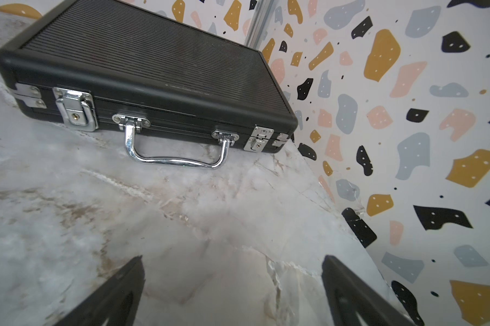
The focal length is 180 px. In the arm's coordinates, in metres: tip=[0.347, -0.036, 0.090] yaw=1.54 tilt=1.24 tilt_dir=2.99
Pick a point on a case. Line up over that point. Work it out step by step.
Case: pixel (106, 66)
Where the gripper would land: (204, 296)
Error right in the image ≈ -0.129 m
Error up in the image ≈ 0.153 m
Image right, in the arm's axes = (cos(yaw), sin(yaw)) = (cos(1.54), sin(1.54)) = (0.031, 1.000)
Image up, in the arm's axes = (-sin(yaw), cos(yaw)) = (-1.000, 0.031)
Move = error right × image right + error up × image up = -0.129 × (0.031, 1.000) + 0.153 × (-1.000, 0.031) = (-0.157, -0.124) m
Target = tip + move = (0.347, -0.036) + (-0.157, -0.124) = (0.190, -0.160) m
Distance to move = √((-0.157)² + (-0.124)²) = 0.200 m
Lined up before the move (within 0.02 m)? 0.200 ≥ 0.02, so no
